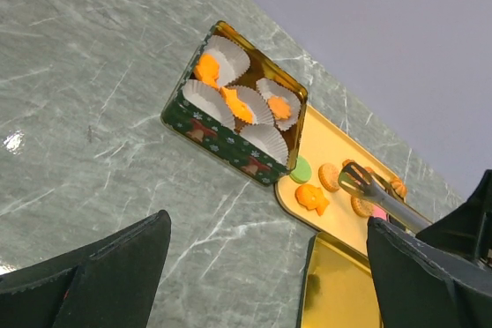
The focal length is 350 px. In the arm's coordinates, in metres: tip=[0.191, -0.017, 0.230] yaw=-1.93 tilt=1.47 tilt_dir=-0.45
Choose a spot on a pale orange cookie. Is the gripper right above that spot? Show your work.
Pale orange cookie: at (328, 173)
Going straight down, the gripper lands at: (104, 305)
Error right in the picture ≈ 0.278 m
Error up in the picture ≈ 0.245 m
Picture right, in the arm's axes = (cos(yaw), sin(yaw)) = (cos(-1.93), sin(-1.93)) = (-0.352, -0.936)
Picture up, in the arm's axes = (-sin(yaw), cos(yaw)) = (0.936, -0.352)
Move = error right × picture right + error up × picture up = 0.278 × (-0.352, -0.936) + 0.245 × (0.936, -0.352) = (0.131, -0.346) m
New position = tip + move = (0.191, -0.017) + (0.131, -0.346) = (0.322, -0.363) m
Length of the move = √(0.131² + (-0.346)²) = 0.370 m
Lined up (within 0.02 m)? 0.370 ≥ 0.02, so no
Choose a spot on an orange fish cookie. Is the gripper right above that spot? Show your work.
Orange fish cookie: at (310, 197)
Going straight down, the gripper lands at: (104, 305)
Error right in the picture ≈ 0.232 m
Error up in the picture ≈ 0.183 m
Picture right, in the arm's axes = (cos(yaw), sin(yaw)) = (cos(-1.93), sin(-1.93)) = (-0.352, -0.936)
Picture up, in the arm's axes = (-sin(yaw), cos(yaw)) = (0.936, -0.352)
Move = error right × picture right + error up × picture up = 0.232 × (-0.352, -0.936) + 0.183 × (0.936, -0.352) = (0.090, -0.282) m
New position = tip + move = (0.191, -0.017) + (0.090, -0.282) = (0.281, -0.299) m
Length of the move = √(0.090² + (-0.282)²) = 0.296 m
Lined up (within 0.02 m)? 0.296 ≥ 0.02, so no
